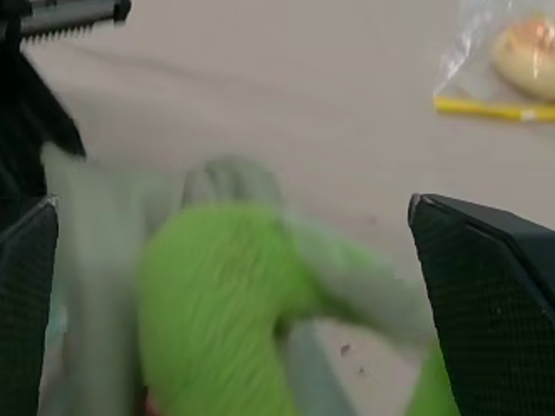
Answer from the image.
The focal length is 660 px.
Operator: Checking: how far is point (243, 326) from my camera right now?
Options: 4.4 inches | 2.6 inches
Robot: 4.4 inches
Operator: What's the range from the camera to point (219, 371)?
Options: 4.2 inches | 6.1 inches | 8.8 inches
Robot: 4.2 inches
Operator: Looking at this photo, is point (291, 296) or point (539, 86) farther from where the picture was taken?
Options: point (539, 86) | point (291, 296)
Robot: point (539, 86)
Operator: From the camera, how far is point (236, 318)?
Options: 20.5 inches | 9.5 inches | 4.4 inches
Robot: 4.4 inches
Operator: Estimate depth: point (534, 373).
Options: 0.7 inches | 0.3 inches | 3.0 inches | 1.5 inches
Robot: 3.0 inches
